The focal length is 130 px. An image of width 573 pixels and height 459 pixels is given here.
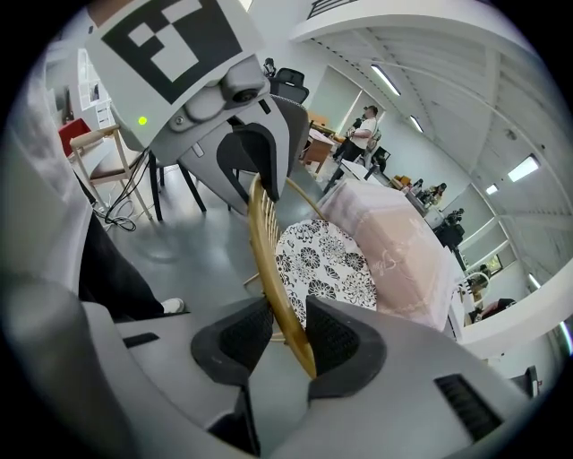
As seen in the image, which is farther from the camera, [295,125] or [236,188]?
[295,125]

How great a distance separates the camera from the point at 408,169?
3.724 metres

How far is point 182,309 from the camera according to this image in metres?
0.522

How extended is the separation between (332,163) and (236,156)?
107.84 inches

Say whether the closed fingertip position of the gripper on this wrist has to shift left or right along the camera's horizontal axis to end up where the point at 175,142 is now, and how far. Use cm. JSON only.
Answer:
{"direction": "left", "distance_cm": 7.6}

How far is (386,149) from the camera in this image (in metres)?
4.226

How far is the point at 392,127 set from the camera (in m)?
3.682

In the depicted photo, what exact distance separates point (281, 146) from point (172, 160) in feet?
0.328

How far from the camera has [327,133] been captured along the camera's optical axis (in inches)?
129.24

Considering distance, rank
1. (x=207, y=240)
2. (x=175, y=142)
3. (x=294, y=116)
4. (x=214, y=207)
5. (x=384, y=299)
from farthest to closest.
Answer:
(x=214, y=207)
(x=207, y=240)
(x=294, y=116)
(x=384, y=299)
(x=175, y=142)

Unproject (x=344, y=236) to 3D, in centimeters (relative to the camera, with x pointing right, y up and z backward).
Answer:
(20.3, -2.4, -47.4)

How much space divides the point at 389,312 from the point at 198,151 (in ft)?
1.890

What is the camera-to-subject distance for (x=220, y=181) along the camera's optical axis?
4.33 inches

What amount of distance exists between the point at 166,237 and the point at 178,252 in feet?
0.514

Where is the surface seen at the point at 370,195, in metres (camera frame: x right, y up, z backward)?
(0.320, 0.133, -0.477)

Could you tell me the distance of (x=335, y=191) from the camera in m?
0.524

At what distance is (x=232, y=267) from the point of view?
2.497 ft

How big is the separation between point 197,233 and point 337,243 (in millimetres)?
851

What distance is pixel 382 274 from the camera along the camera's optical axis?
1.210ft

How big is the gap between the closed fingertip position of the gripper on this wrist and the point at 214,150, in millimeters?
130

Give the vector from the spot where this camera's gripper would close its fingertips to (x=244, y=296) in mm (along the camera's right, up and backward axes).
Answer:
(-240, -320, -586)

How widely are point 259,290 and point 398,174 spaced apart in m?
6.014

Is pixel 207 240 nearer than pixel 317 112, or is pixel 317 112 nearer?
pixel 207 240

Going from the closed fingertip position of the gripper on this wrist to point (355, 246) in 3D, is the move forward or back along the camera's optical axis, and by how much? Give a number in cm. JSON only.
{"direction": "forward", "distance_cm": 34.3}

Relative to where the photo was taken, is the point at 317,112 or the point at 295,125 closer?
the point at 295,125

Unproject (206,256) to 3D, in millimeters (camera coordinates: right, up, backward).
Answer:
(-503, -165, -740)

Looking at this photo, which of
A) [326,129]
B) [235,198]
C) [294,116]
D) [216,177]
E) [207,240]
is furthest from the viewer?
[326,129]
